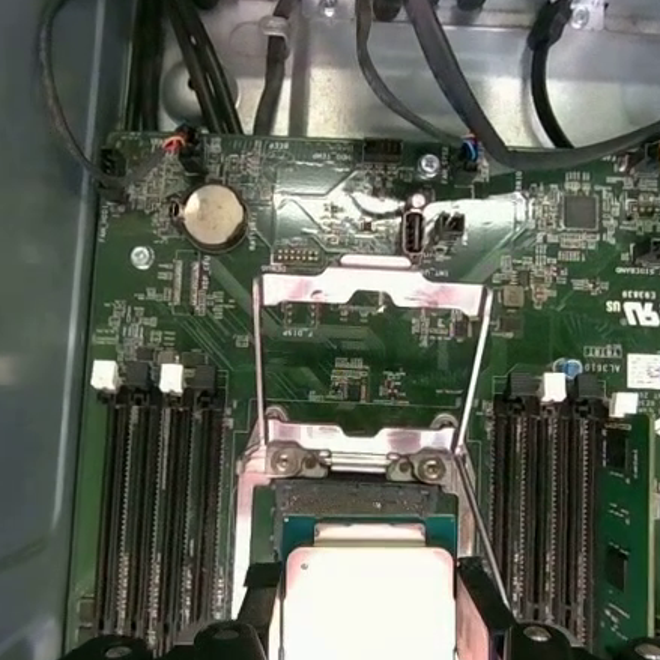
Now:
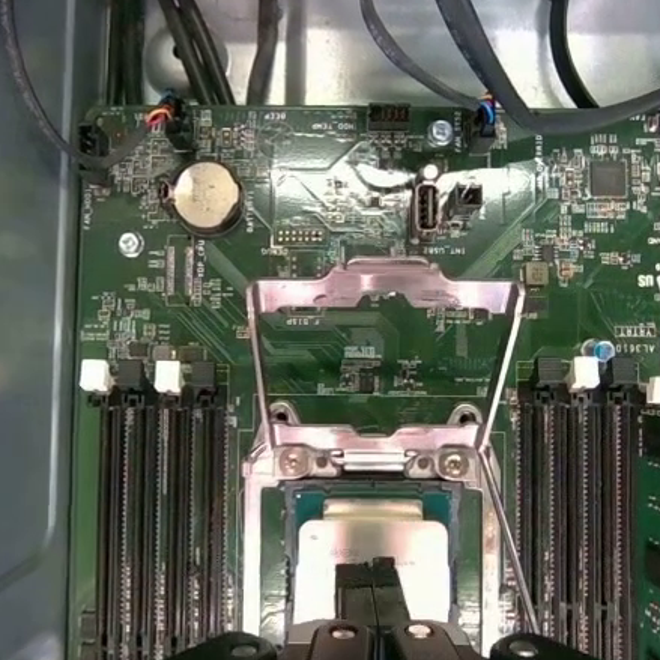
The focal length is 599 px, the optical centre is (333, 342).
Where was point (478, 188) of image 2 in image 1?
[461, 217]
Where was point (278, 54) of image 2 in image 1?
[284, 90]
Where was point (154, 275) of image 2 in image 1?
[162, 286]
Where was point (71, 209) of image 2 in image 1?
[89, 223]
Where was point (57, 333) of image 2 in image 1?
[72, 334]
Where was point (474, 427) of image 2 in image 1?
[450, 431]
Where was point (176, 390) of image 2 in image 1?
[179, 391]
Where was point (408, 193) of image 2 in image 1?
[397, 219]
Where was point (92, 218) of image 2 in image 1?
[107, 232]
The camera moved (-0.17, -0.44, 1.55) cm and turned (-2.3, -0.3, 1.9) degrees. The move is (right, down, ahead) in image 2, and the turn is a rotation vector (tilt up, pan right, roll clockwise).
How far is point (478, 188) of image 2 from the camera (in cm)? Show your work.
Match in image 1: (461, 217)
Lens distortion: small
Without the rotation = (461, 217) rotated by (2.3, 0.3, -1.9) degrees = (461, 187)
Disparity in x = 461 - 478 = -17 px
Pixels from centre = 461 - 333 = 128 px
Depth = (focal length * move right - pixels from centre * move ahead) / disparity = (599 * (-0.17) - 128 * 1.55) / (-17) = (-101.83 - 198.4) / (-17) = -300.23 / (-17) = 17.7 cm
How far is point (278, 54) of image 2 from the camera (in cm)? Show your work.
Match in image 1: (284, 90)
Lens distortion: small
Without the rotation = (284, 90) rotated by (2.3, 0.3, -1.9) degrees = (277, 63)
Disparity in y = 63 - 54 = 9 px, too small to triangulate
Depth by eye ≈ 20.0 cm
